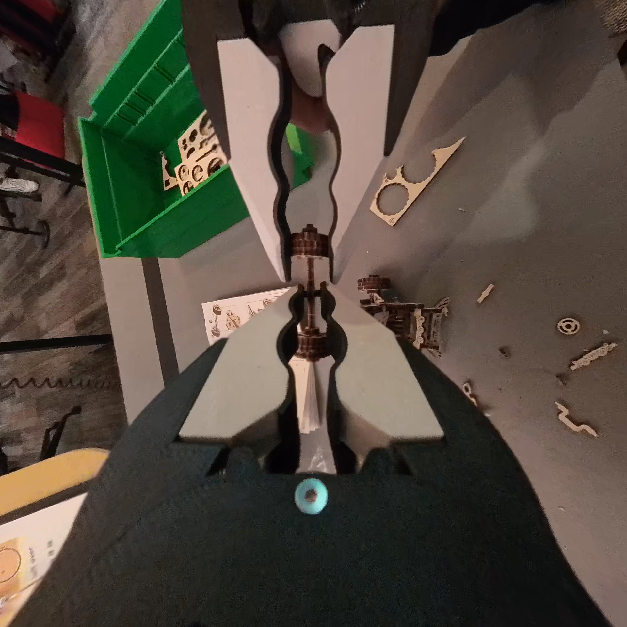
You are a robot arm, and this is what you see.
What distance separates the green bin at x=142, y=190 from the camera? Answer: ~16.5 inches.
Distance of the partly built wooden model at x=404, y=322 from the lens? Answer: ~8.9 inches.
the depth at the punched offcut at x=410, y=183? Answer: ~10.2 inches.
